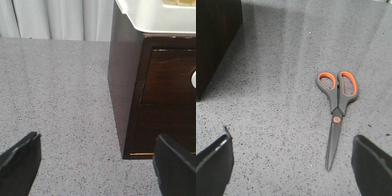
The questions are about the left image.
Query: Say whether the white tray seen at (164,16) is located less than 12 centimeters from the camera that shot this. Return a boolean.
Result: false
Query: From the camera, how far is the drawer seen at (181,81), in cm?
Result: The camera is 24.7 centimeters from the drawer seen at (181,81).
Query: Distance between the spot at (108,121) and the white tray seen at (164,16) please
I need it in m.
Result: approx 0.244 meters
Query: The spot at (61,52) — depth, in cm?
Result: Roughly 64.8 centimeters.
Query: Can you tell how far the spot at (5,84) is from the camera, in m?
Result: Approximately 0.494 meters.
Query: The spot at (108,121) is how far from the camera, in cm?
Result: 40.7 centimeters from the camera.
